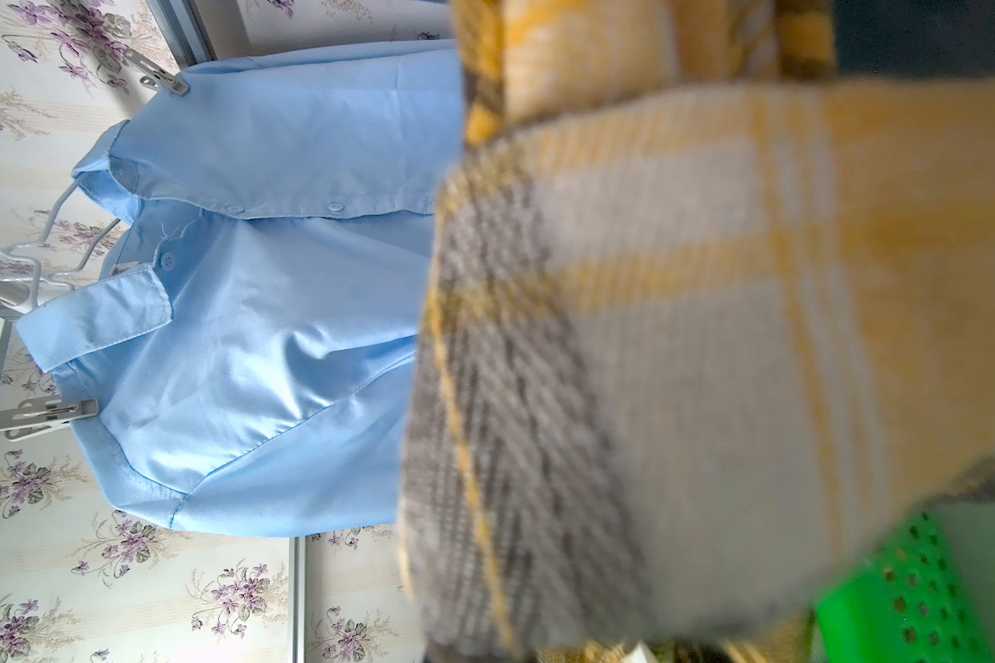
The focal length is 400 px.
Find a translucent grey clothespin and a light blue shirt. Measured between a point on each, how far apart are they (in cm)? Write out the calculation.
Translucent grey clothespin: at (156, 77), depth ≈ 37.7 cm
Light blue shirt: at (239, 347), depth ≈ 29.0 cm
Gap across the image ≈ 27.4 cm
Depth gap = 37.7 − 29.0 = 8.7 cm
Total distance = √(gap across the image² + depth gap²) = √(27.4² + 8.7²) = 28.7 cm
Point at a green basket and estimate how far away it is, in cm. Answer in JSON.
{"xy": [903, 639], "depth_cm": 10.9}
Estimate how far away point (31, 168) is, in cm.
55.3
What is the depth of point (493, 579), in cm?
5.9
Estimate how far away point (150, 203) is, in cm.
35.4
